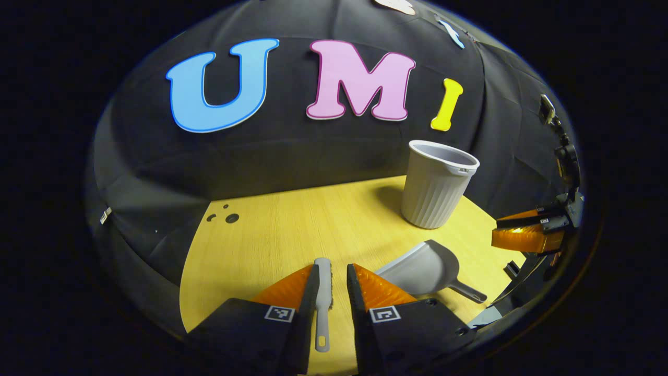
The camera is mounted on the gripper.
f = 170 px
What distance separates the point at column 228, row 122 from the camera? It's about 29.0 cm away.
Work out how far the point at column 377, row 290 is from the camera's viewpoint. It's roughly 9.3 cm from the lens.
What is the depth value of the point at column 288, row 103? Somewhere near 31.9 cm.
